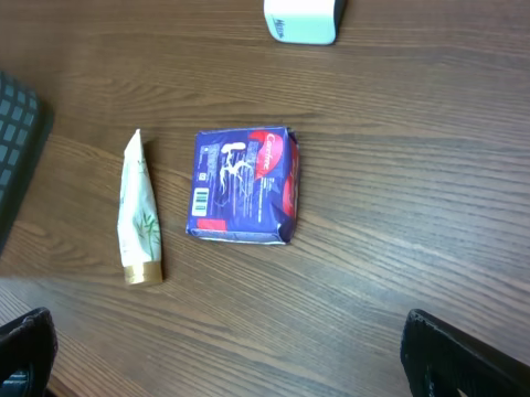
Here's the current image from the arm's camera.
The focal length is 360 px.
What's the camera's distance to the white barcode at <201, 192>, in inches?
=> Around 16.7 inches
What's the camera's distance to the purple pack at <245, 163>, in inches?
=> Around 15.7 inches
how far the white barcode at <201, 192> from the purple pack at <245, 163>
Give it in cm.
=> Around 6.5 centimeters
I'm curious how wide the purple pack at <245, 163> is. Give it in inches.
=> Around 4.9 inches
